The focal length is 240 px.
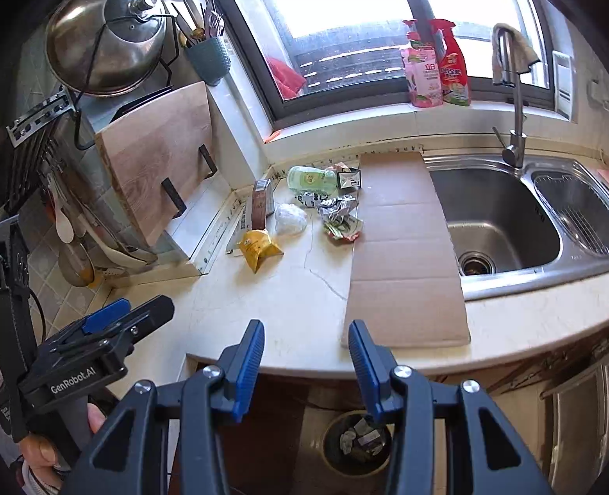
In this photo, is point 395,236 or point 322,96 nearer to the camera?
point 395,236

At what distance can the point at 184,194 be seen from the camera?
452mm

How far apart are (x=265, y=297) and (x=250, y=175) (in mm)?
372

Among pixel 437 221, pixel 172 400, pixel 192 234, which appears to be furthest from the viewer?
pixel 192 234

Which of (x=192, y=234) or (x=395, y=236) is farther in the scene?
(x=192, y=234)

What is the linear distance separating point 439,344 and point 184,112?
57.0 cm

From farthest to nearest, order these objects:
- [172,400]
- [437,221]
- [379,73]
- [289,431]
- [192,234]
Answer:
[289,431] > [379,73] > [192,234] > [437,221] > [172,400]

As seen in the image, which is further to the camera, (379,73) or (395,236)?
(379,73)

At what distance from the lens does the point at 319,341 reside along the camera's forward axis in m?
0.30

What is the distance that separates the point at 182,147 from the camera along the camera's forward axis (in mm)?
404

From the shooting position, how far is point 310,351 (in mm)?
296

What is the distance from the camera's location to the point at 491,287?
0.26 meters

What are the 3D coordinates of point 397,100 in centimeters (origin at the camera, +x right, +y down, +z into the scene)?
(28.0, -45.0, 58.6)

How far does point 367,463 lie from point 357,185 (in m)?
0.95

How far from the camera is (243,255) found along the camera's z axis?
49.1 centimetres

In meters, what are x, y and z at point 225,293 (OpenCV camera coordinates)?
(-0.150, 0.087, 0.431)

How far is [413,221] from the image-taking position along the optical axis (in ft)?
1.27

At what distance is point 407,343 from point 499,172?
525 mm

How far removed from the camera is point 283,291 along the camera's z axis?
38.7 centimetres

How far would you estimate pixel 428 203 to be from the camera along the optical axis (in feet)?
1.33

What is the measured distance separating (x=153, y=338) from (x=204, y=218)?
0.31 m

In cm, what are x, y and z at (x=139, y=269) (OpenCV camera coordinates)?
(-45.3, 5.4, 53.9)

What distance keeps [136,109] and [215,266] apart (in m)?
0.36
